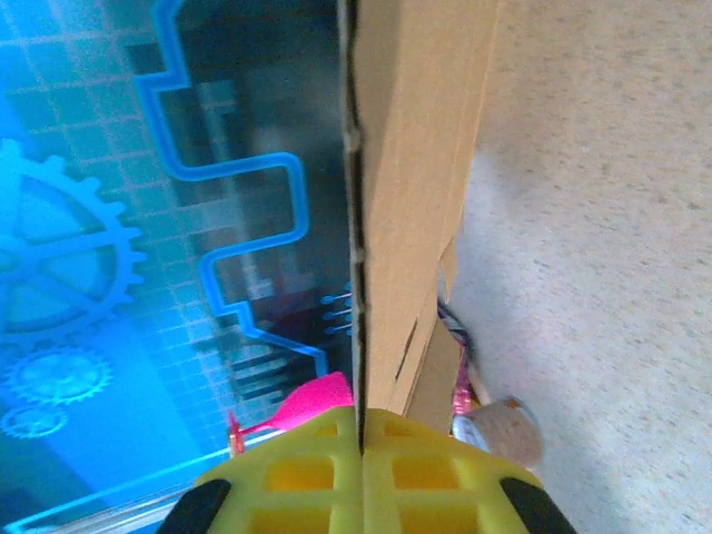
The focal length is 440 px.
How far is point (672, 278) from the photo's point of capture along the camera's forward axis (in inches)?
10.33

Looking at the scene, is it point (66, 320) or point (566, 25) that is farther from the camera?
point (66, 320)

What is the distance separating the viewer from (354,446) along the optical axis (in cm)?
7.3

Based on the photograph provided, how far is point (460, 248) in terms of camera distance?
50.2 cm

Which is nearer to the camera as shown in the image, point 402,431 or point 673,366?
point 402,431

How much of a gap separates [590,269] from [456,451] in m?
0.298

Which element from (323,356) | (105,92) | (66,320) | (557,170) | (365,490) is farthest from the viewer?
(323,356)

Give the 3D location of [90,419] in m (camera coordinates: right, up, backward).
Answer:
(-0.419, -0.233, -0.677)

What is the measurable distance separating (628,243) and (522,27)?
0.587ft

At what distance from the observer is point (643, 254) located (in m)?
0.277

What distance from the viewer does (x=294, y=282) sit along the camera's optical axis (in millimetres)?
647

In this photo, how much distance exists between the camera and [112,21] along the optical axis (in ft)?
1.247

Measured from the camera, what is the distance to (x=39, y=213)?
0.460 meters

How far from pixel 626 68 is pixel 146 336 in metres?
0.620

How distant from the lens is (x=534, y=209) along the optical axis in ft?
1.197

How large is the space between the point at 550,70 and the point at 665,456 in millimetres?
284

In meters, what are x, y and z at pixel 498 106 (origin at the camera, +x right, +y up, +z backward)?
(0.122, 0.142, -0.373)

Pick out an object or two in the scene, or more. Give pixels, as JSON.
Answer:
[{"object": "sheet", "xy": [417, 167]}]
